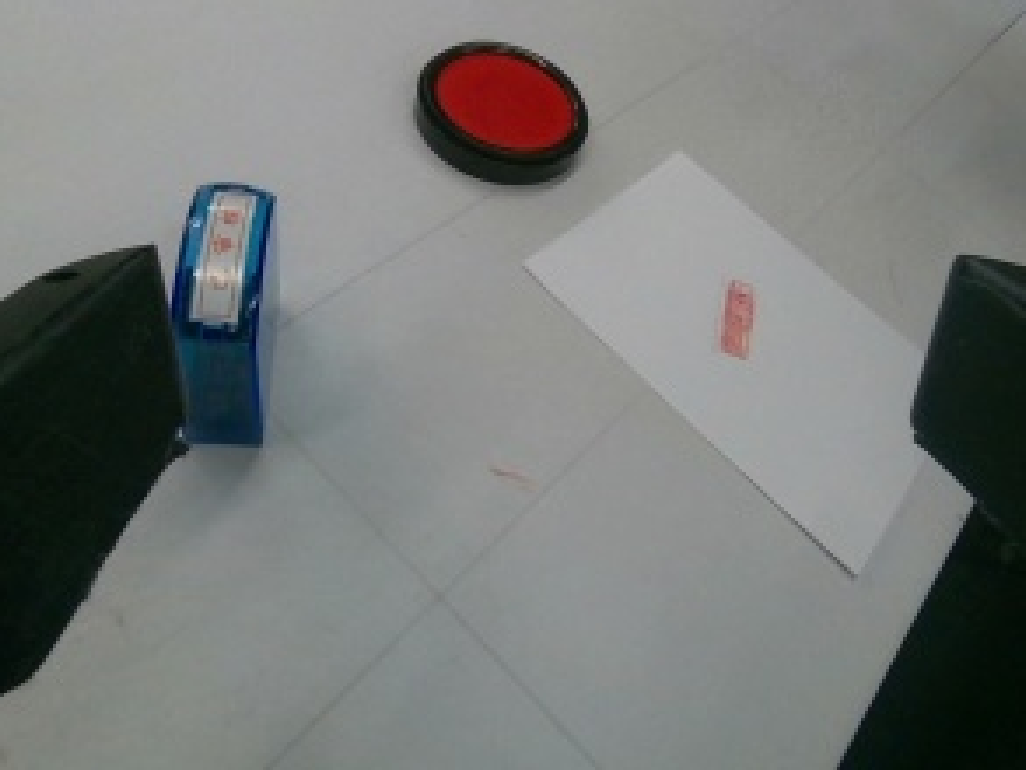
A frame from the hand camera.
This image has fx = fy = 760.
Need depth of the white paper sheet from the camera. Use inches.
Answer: Around 10.5 inches
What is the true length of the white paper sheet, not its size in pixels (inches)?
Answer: Around 5.8 inches
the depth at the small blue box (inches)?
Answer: Around 6.8 inches
